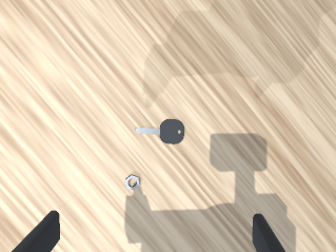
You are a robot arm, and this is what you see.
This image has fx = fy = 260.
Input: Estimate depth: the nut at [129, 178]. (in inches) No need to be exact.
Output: around 10 in
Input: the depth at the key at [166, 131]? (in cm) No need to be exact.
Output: around 28 cm
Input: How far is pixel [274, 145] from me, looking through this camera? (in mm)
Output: around 303 mm
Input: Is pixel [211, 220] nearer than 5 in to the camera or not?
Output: nope
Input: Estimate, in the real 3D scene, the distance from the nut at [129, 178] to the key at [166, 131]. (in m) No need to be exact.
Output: around 0.06 m
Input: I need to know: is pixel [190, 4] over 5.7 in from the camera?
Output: yep
